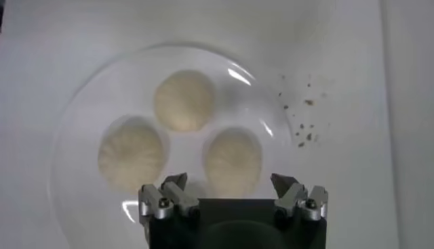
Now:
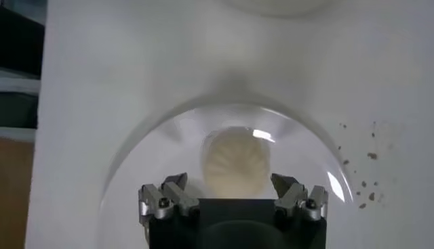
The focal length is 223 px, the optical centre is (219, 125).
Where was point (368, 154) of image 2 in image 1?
[305, 101]
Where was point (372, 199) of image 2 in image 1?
[309, 139]
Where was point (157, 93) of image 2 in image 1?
[115, 41]
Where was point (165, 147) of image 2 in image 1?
[119, 86]
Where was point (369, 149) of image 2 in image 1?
[306, 96]
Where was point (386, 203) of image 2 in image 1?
[322, 143]
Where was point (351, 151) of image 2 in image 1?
[290, 98]
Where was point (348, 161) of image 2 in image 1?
[287, 106]
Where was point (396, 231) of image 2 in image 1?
[330, 167]
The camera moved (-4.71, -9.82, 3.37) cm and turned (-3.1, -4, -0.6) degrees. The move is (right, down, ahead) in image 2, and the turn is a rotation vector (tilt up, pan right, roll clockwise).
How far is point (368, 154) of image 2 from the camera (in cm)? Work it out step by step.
Match in image 1: (305, 101)
Lens distortion: small
With the camera's turn undone = (305, 101) rotated by (3.1, 4, 0.6) degrees = (324, 89)
Disparity in y = 89 - 154 = -65 px
Pixels from centre = 89 - 125 = -36 px
Depth = (focal length * move down - pixels from centre * move ahead) / disparity = (223 * (-9.82) - (-36) * 3.37) / (-65) = (-2189.86 - (-121.32)) / (-65) = -2068.54 / (-65) = 31.8 cm
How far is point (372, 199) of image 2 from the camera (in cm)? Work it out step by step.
Match in image 1: (309, 139)
Lens distortion: small
With the camera's turn undone = (309, 139) rotated by (3.1, 4, 0.6) degrees = (327, 128)
Disparity in y = 128 - 199 = -71 px
Pixels from centre = 128 - 125 = 3 px
Depth = (focal length * move down - pixels from centre * move ahead) / disparity = (223 * (-9.82) - 3 * 3.37) / (-71) = (-2189.86 - 10.11) / (-71) = -2199.97 / (-71) = 31.0 cm
